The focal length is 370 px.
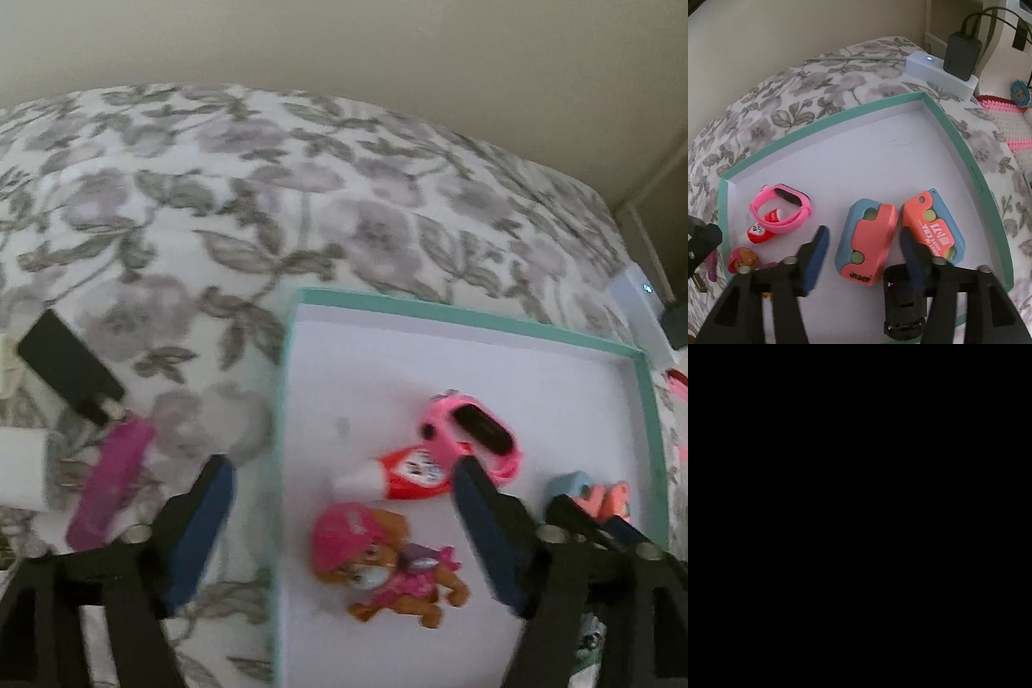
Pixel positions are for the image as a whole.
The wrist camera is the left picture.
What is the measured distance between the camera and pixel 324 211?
241mm

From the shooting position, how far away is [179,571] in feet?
0.209

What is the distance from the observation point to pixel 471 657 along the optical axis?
0.472 ft

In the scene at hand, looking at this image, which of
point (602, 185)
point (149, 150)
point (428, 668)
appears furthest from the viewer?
point (602, 185)

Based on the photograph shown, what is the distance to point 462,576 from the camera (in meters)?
0.166

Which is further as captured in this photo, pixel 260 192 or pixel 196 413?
pixel 260 192

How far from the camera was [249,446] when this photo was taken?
176 mm

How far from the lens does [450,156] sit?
1.058 ft

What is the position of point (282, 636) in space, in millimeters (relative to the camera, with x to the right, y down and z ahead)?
(-29, 138, 134)

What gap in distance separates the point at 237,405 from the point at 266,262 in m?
0.090

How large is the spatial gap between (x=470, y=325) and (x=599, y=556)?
16.7cm

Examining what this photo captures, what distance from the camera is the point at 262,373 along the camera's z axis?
19.3cm

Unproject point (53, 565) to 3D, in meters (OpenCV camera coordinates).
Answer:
(-0.068, 0.050, 0.054)

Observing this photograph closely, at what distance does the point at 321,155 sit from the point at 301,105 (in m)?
0.090

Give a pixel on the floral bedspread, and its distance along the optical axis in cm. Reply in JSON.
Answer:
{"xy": [235, 191], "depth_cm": 22.9}

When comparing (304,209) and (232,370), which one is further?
(304,209)

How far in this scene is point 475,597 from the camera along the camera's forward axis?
6.35 inches

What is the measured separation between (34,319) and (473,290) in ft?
0.983
